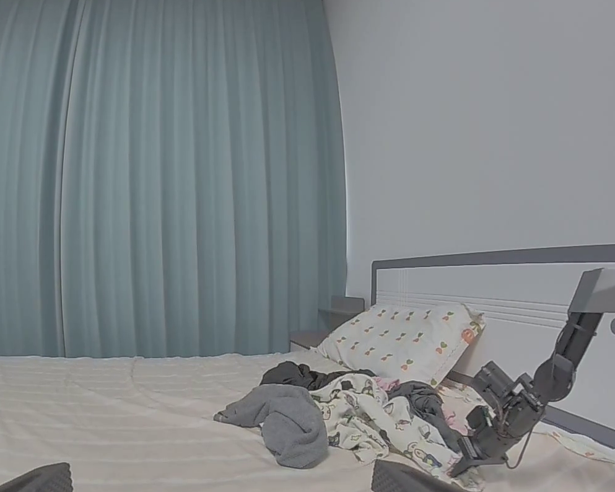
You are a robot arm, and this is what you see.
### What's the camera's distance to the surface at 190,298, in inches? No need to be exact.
64 inches

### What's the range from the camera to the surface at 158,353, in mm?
1510 millimetres

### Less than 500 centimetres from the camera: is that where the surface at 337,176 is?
yes

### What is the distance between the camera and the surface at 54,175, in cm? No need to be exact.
138 centimetres

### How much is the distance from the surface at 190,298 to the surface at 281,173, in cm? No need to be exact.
91 centimetres

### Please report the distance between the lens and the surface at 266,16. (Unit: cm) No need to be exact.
203 centimetres

